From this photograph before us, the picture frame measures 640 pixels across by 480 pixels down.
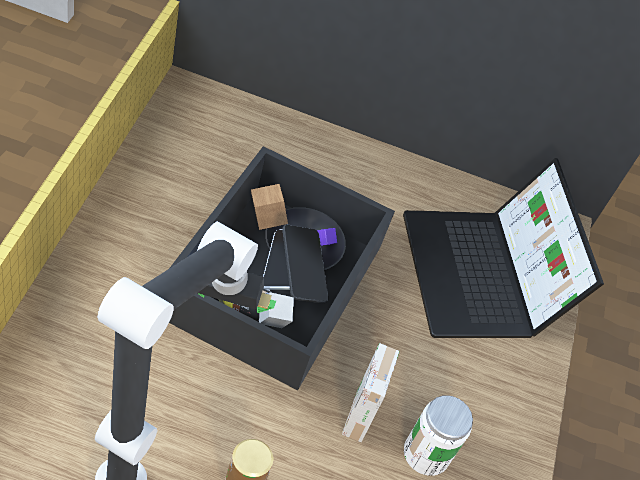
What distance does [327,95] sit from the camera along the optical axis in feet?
7.248

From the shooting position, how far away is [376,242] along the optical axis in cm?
191.0

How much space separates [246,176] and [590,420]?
1.376 meters

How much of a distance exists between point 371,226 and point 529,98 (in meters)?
0.429

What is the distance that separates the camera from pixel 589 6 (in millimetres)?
1864

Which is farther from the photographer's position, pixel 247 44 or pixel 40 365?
pixel 247 44

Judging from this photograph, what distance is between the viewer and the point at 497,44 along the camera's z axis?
78.09 inches

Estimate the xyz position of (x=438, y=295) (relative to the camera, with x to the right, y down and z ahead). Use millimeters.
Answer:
(240, 112, 2000)

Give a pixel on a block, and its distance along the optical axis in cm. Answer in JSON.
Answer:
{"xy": [279, 312], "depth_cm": 175.0}

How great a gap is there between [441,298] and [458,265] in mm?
100

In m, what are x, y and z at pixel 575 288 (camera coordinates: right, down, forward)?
(0.496, 0.094, 1.914)

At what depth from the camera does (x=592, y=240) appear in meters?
3.211

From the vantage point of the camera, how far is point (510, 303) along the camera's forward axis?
202.4cm

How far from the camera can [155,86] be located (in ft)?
7.221

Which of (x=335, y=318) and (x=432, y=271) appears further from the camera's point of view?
(x=432, y=271)

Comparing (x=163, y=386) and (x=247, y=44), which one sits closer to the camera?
(x=163, y=386)

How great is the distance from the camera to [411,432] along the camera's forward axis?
5.715 feet

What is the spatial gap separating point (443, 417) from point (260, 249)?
54.2cm
